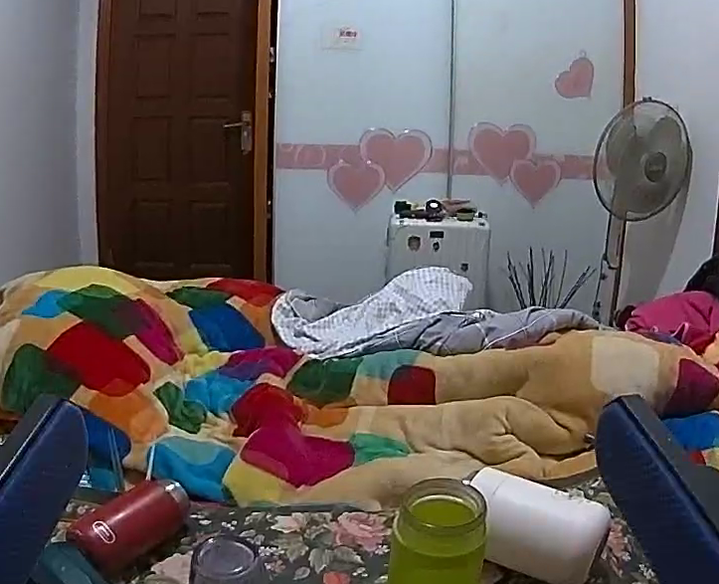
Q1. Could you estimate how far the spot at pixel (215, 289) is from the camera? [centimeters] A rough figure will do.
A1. 140 cm

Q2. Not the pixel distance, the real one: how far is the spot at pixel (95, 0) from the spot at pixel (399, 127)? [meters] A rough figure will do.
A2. 1.71 m

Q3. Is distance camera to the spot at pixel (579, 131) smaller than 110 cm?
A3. No

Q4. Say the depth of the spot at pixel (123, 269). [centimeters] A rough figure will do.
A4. 299 cm

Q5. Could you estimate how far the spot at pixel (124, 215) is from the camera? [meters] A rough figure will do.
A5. 2.92 m

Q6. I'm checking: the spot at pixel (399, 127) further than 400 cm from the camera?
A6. No

